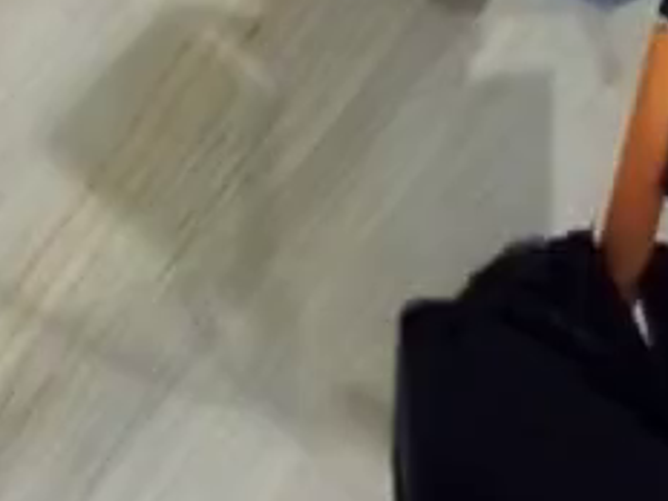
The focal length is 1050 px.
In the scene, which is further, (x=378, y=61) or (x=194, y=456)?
(x=194, y=456)

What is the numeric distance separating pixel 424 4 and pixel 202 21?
7.4cm

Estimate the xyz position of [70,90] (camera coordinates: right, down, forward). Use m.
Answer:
(-0.087, -0.053, 0.348)

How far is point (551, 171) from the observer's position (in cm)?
36.6

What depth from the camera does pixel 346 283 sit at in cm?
37.1

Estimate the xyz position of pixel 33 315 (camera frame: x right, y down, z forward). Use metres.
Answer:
(-0.102, 0.022, 0.365)

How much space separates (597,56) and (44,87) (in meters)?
0.188

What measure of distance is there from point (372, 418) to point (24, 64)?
0.565 ft

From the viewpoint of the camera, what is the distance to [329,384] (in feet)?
1.243

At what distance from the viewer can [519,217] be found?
1.211 feet

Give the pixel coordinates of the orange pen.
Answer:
(652, 131)

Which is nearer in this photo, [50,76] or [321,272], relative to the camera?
[50,76]

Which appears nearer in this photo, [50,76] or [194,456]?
[50,76]

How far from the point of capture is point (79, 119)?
1.148ft

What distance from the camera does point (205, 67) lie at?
34.9cm

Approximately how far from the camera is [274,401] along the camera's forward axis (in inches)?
14.91

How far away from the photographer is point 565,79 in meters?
0.358

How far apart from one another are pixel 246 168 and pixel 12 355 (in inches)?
4.05
